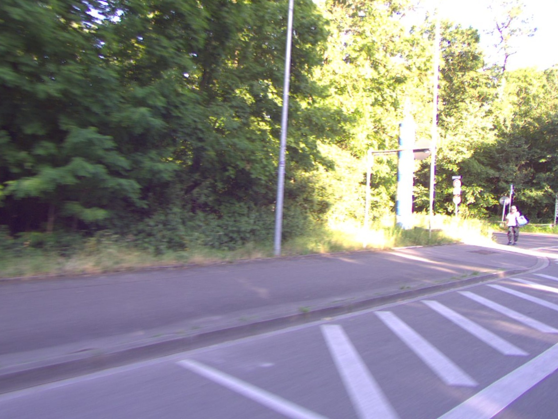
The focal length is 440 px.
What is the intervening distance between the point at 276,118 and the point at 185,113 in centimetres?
435

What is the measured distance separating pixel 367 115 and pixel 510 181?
18.9m

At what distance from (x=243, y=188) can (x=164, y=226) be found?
12.1 feet

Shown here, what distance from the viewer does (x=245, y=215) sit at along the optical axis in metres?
14.0

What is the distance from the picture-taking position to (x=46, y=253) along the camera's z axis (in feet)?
27.7

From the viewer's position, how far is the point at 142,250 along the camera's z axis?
9979mm

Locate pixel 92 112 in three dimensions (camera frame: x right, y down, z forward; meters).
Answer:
(-3.92, -1.97, 8.85)

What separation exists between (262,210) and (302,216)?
1.54 metres

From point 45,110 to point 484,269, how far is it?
10.5m

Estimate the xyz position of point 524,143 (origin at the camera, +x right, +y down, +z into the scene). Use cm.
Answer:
(1781, -466, 3447)

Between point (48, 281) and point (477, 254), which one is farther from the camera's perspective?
point (477, 254)

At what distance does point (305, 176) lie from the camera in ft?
57.3

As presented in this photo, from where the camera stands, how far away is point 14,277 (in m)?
6.58

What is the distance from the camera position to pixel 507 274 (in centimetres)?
1128

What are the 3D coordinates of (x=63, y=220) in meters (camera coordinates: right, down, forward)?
(-5.04, 0.26, 9.80)

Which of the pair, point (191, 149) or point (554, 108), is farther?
point (554, 108)

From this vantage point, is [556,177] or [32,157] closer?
[32,157]

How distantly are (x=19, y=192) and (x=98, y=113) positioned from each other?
2262 mm

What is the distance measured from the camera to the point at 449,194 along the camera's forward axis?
35.8 metres

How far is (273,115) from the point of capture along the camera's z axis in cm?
1359

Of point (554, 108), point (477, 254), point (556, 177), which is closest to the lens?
point (477, 254)

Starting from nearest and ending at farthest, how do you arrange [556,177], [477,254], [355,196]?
[477,254], [355,196], [556,177]

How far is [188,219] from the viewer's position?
36.3 ft
